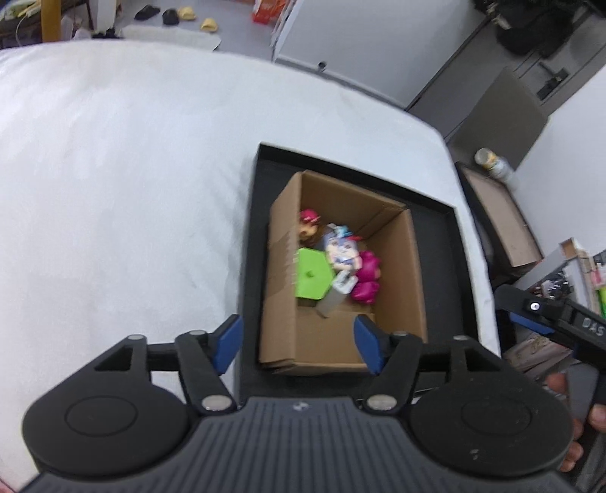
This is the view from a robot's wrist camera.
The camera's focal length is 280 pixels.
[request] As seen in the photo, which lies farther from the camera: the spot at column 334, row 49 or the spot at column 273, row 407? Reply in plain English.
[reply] Of the spot at column 334, row 49 and the spot at column 273, row 407, the one sitting further away is the spot at column 334, row 49.
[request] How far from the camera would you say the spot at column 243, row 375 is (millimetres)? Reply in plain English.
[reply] The spot at column 243, row 375 appears at a camera distance of 280 millimetres.
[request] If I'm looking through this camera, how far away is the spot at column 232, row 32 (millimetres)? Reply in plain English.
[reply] The depth of the spot at column 232, row 32 is 1351 millimetres.
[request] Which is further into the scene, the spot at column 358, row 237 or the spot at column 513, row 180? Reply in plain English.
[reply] Between the spot at column 358, row 237 and the spot at column 513, row 180, the one lying at greater depth is the spot at column 513, row 180.
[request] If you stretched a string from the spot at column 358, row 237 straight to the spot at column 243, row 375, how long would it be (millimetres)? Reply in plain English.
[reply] A straight line from the spot at column 358, row 237 to the spot at column 243, row 375 would be 221 millimetres long.
